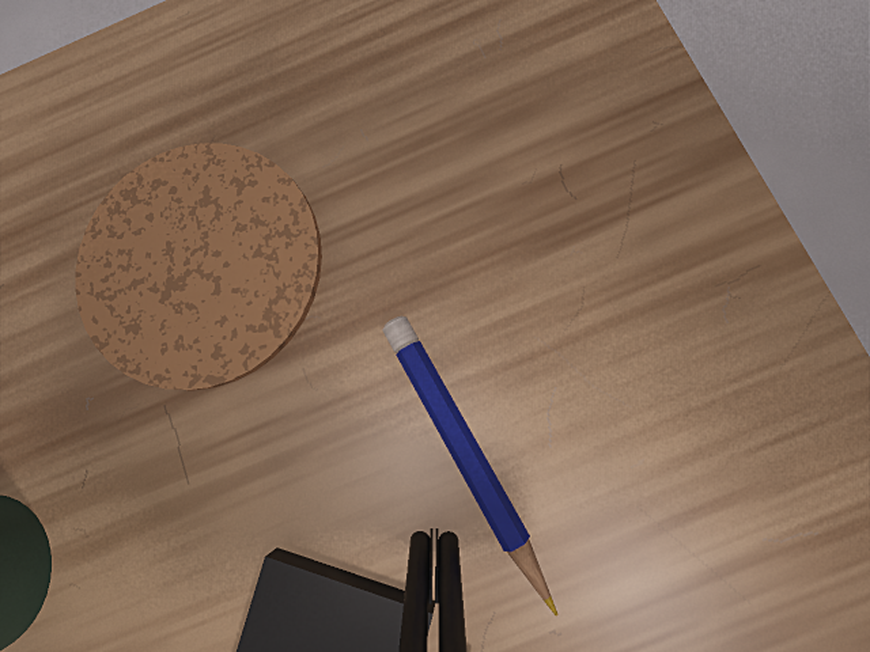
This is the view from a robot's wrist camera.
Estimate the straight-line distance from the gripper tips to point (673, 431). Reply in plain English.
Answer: Around 3.4 inches, I'd say.
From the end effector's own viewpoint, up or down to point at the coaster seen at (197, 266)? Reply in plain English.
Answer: Go up.
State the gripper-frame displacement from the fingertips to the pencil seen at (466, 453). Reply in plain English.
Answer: 0.4 inches to the right, 1.1 inches up and 0.1 inches forward, relative to the hand.
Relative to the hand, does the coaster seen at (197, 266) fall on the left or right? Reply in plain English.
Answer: Left, that's it.
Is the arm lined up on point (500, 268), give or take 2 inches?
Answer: no
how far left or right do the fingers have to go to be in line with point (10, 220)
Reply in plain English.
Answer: Estimate: 6.9 inches to the left.
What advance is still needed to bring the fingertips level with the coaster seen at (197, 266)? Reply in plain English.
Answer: Still 1.4 inches.
